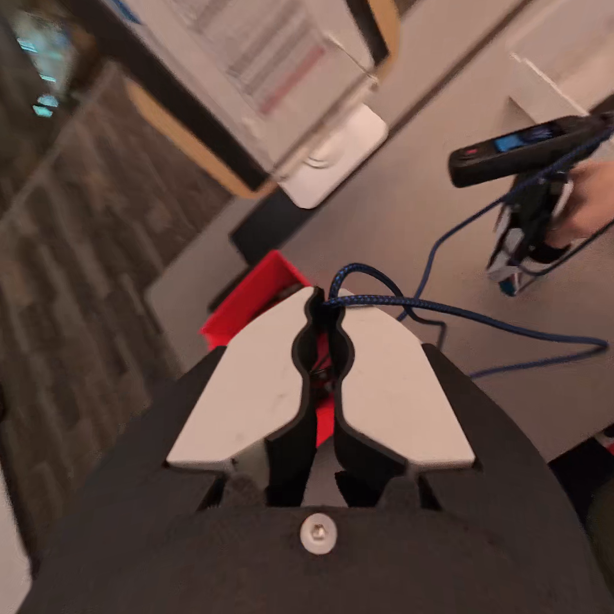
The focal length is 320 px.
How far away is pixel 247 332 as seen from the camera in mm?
102

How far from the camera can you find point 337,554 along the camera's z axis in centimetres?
4.7

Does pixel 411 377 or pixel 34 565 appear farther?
pixel 34 565

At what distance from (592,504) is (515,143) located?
540mm

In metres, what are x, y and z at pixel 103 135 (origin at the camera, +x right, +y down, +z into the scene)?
(-1.349, -1.146, 2.253)

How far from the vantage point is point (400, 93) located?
60.2 centimetres

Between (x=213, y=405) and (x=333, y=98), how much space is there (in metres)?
0.529

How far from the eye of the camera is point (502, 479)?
0.057m

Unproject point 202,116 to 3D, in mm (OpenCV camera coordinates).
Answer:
(-137, -257, 444)

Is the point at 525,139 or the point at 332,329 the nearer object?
the point at 332,329

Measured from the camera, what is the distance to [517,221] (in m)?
0.339

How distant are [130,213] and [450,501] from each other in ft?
7.664

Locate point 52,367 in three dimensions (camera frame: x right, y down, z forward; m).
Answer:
(-1.647, 0.402, 2.185)

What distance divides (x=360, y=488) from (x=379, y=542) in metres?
0.565

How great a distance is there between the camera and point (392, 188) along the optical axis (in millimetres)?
584

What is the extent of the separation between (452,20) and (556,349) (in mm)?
615

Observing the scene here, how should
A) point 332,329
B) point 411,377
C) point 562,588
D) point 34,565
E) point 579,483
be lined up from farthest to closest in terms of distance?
point 34,565
point 579,483
point 332,329
point 411,377
point 562,588

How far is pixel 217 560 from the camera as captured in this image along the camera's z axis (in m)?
0.047

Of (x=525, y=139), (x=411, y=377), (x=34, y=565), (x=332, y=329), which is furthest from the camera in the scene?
(x=34, y=565)

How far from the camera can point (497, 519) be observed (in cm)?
5.2

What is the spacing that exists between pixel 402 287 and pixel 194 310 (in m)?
0.473

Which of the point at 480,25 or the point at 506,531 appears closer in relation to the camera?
the point at 506,531

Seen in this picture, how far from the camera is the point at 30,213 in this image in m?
2.530
